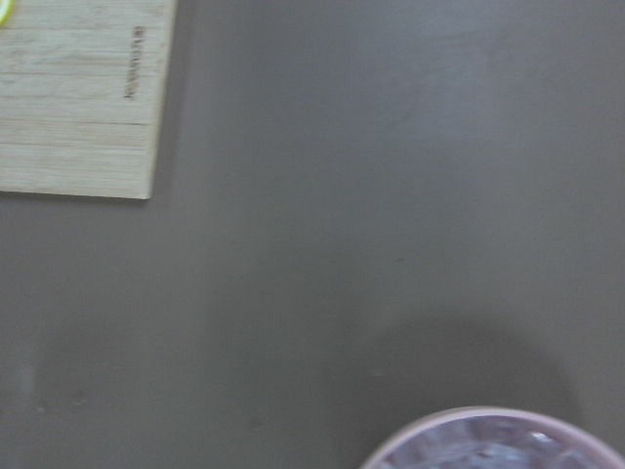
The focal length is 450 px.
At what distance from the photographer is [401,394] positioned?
365 millimetres

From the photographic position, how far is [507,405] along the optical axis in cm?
35.4

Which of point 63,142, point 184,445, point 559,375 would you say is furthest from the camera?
point 63,142

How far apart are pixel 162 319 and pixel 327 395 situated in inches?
6.20

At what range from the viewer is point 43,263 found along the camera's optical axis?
16.47 inches

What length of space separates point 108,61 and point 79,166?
0.100 m

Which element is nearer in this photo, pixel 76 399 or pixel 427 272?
pixel 427 272

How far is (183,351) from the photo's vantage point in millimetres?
392

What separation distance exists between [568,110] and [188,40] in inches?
13.35

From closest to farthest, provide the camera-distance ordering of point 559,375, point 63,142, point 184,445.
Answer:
point 559,375, point 184,445, point 63,142

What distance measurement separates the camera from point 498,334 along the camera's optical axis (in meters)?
0.360

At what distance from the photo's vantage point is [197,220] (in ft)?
1.320

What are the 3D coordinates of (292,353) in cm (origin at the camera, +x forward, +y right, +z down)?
(38.0, -1.8, 10.1)

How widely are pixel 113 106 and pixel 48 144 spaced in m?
0.071

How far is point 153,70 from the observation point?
0.403m

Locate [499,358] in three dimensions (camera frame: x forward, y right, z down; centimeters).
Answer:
(35.8, 14.7, 9.9)

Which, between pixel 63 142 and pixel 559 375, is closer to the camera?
pixel 559 375

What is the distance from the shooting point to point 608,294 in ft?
1.158

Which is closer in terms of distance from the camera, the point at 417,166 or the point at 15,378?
the point at 417,166

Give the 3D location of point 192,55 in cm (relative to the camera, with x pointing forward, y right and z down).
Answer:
(41.7, -11.2, -16.5)

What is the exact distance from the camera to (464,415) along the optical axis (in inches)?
11.57

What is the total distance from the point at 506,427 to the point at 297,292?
0.183 meters
